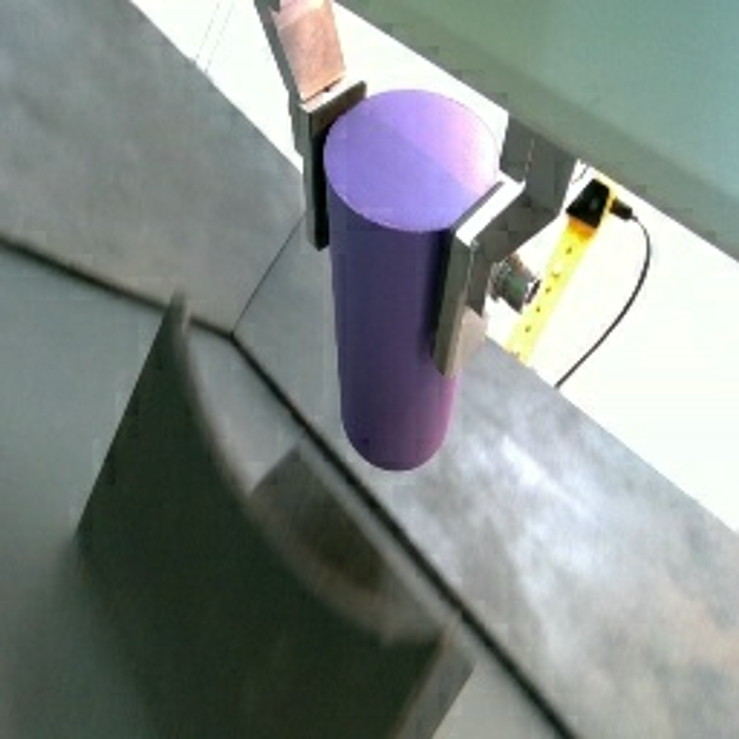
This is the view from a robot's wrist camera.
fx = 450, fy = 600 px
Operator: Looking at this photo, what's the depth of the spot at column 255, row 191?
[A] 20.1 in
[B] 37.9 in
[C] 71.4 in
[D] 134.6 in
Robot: A
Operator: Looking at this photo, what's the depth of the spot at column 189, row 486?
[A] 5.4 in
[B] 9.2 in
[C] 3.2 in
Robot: A
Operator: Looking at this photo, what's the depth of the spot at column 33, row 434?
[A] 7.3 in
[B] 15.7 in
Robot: A
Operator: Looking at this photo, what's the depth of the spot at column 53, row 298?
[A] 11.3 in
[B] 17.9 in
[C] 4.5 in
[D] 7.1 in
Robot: A
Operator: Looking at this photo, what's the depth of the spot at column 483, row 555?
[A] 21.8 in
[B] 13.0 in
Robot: B
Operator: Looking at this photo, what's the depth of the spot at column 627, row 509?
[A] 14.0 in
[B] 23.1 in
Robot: A
